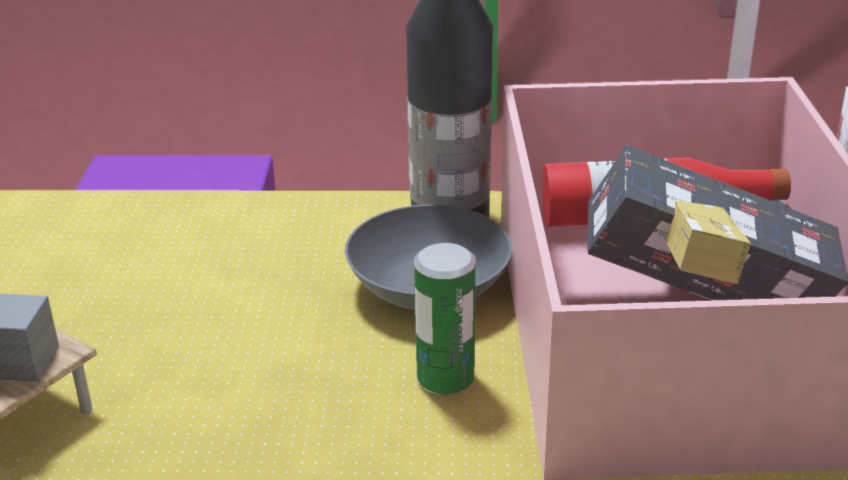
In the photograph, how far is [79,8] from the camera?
4.262m

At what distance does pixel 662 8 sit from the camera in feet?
13.690

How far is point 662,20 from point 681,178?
10.499ft

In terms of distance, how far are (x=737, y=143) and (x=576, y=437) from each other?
1.495ft

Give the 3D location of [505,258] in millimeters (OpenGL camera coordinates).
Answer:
(81, -18, -1171)

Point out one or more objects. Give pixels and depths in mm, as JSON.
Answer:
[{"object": "box", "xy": [771, 228], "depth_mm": 1014}, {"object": "bowl", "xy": [417, 229], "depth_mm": 1249}]

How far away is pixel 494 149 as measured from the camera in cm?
329.0

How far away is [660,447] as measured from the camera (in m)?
0.952

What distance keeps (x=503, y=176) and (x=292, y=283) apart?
0.250m

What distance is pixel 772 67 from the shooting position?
12.237 ft

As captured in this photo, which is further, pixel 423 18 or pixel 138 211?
pixel 138 211

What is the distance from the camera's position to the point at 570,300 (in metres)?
1.177

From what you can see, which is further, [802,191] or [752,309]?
[802,191]

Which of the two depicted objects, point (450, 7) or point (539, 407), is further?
point (450, 7)

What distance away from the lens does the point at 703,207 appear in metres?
0.988

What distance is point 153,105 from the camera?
3.565m

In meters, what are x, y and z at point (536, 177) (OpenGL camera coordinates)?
(0.121, 0.067, -1.265)

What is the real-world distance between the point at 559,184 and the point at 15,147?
102.27 inches
